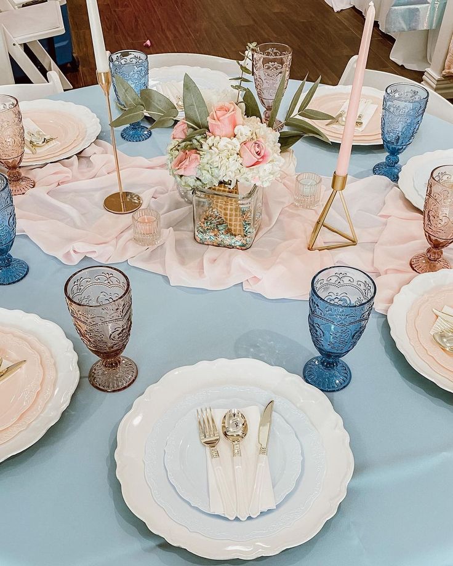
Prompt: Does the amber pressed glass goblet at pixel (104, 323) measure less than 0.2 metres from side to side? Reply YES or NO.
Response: YES

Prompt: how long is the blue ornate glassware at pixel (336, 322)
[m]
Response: About 0.18 metres

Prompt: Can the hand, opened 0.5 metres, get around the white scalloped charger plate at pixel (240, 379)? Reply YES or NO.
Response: YES

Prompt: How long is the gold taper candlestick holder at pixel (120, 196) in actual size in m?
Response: About 0.26 metres

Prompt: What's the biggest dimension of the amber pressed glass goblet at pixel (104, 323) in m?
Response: About 0.18 metres

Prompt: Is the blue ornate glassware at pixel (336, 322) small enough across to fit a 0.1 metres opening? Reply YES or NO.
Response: YES

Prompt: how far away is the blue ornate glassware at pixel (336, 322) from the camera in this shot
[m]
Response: About 1.25 metres

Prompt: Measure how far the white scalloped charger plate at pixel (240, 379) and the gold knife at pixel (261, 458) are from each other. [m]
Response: About 0.14 metres

